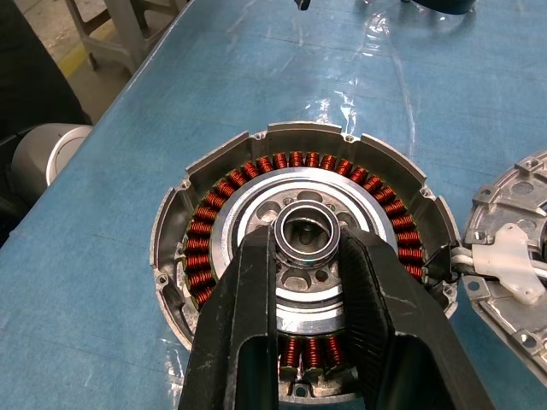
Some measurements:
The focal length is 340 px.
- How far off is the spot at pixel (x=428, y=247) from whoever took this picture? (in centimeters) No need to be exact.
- I'd say 11 centimetres.
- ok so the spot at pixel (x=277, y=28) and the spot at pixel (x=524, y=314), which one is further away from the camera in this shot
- The farther one is the spot at pixel (x=277, y=28).
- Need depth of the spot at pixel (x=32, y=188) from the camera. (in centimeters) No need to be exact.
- Looks like 27 centimetres.
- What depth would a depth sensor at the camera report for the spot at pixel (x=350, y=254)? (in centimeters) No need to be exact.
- It's about 9 centimetres away.
